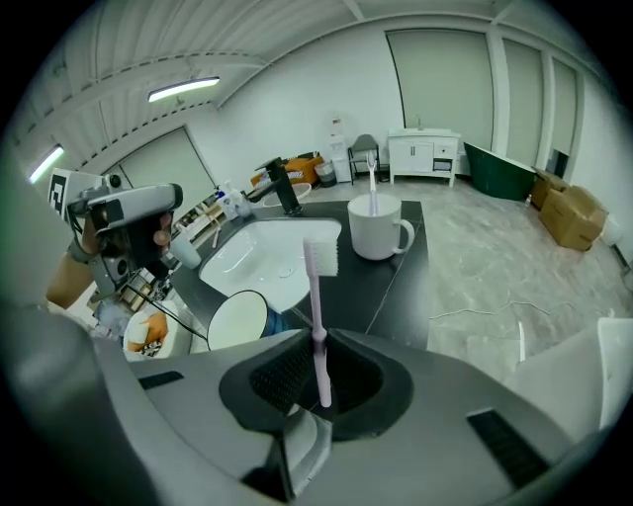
Find out if the spot at pixel x=421, y=178 is farther than 0.9 m from the camera Yes.
In this picture, how far from the camera is the spot at pixel x=316, y=195? Close to 2.69 m.
Tell which is farther away: the spot at pixel x=228, y=208 or the spot at pixel x=317, y=178. The spot at pixel x=317, y=178, I'd say.
Which of these is closer to the viewer: the spot at pixel x=360, y=131 or the spot at pixel x=352, y=226? The closer one is the spot at pixel x=352, y=226.
Check: the spot at pixel x=334, y=169 nearer than 6 m to camera? Yes.
